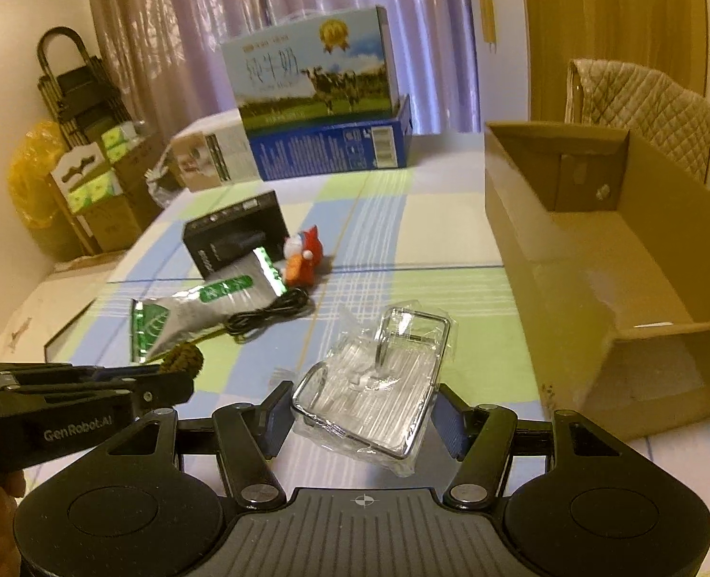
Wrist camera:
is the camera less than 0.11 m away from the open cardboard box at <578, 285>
No.

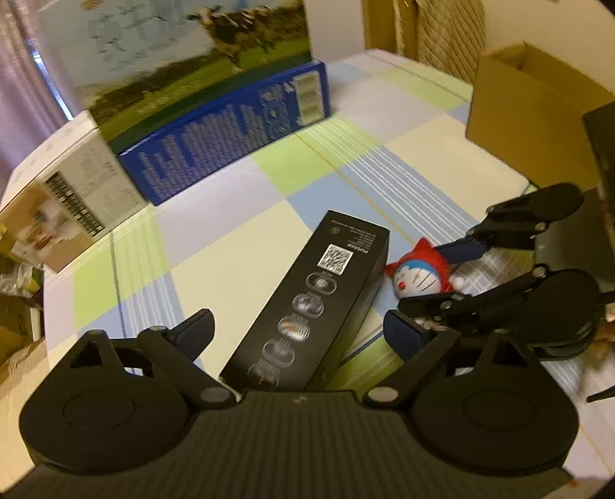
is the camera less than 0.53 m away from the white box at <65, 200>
Yes.

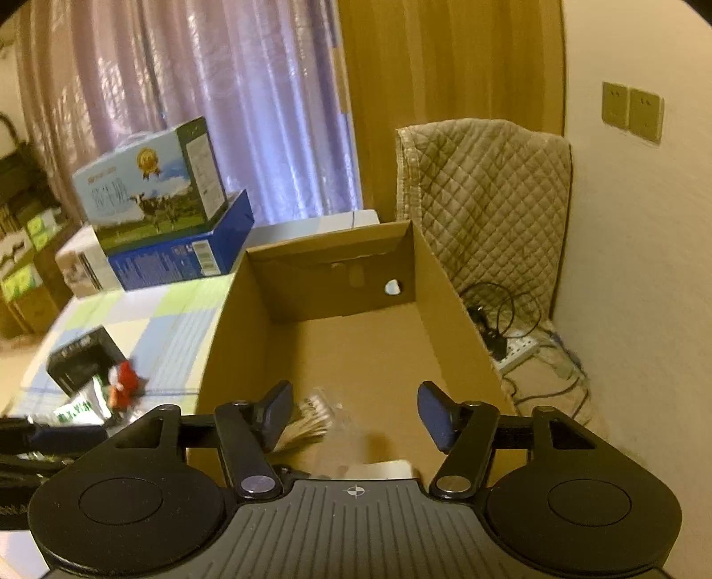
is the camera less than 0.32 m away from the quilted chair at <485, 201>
No.

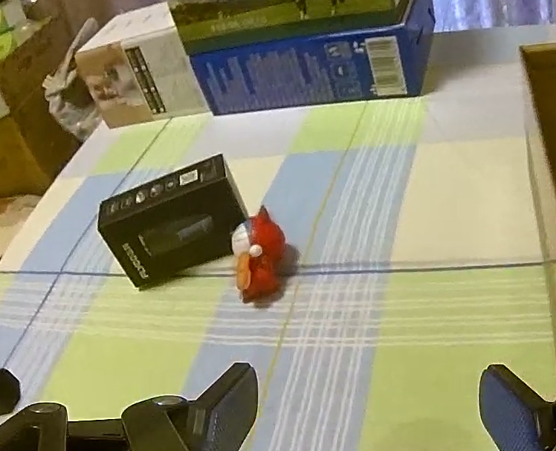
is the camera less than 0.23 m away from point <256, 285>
No.

